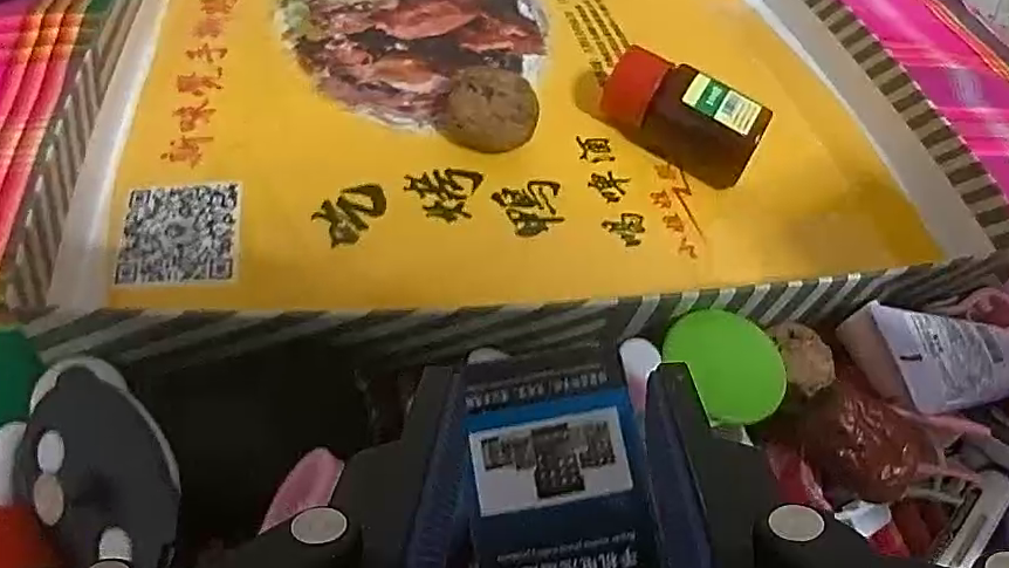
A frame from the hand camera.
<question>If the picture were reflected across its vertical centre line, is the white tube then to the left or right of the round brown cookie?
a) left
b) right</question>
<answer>a) left</answer>
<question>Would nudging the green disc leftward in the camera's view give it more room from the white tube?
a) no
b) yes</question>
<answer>b) yes</answer>
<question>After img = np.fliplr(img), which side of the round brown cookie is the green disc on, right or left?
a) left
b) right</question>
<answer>a) left</answer>
